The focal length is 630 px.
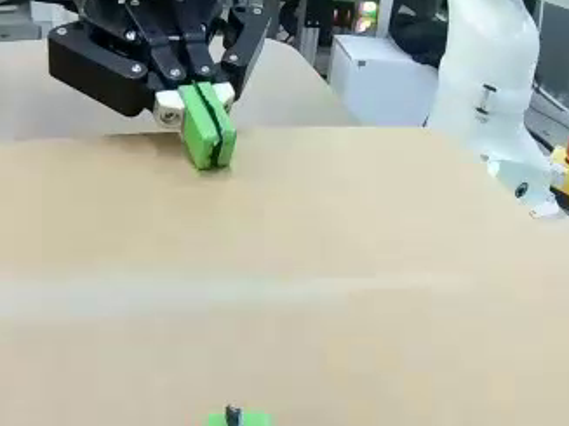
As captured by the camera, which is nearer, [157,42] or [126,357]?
[126,357]

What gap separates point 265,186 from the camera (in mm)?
281

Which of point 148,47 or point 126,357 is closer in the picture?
point 126,357

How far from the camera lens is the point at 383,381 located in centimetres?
18.5

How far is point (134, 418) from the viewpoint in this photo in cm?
15.7

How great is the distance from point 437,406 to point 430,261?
8.1 cm

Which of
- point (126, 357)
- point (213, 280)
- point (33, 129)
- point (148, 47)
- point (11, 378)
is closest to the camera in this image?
point (11, 378)

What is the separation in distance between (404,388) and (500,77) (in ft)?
1.816

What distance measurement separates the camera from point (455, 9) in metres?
0.669

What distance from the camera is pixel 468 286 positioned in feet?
0.777

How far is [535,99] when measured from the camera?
345.9cm

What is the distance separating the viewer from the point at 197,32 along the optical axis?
12.30 inches

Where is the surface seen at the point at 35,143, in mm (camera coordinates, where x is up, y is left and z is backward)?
(36, 120, -289)

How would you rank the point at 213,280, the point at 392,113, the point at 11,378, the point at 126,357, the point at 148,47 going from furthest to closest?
the point at 392,113
the point at 148,47
the point at 213,280
the point at 126,357
the point at 11,378

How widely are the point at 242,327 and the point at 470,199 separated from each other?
150 millimetres

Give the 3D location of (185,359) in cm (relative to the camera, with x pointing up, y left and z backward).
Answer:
(-4.5, 3.0, -18.7)

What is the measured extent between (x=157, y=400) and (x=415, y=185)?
18.2 centimetres

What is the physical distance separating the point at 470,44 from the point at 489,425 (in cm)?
56.2

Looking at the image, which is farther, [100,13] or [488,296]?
[100,13]

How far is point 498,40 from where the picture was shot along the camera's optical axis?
0.640 m

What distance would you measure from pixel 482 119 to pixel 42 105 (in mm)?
465

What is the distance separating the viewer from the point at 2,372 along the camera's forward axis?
0.530 ft

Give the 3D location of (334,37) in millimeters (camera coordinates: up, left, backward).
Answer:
(605, -183, -2110)
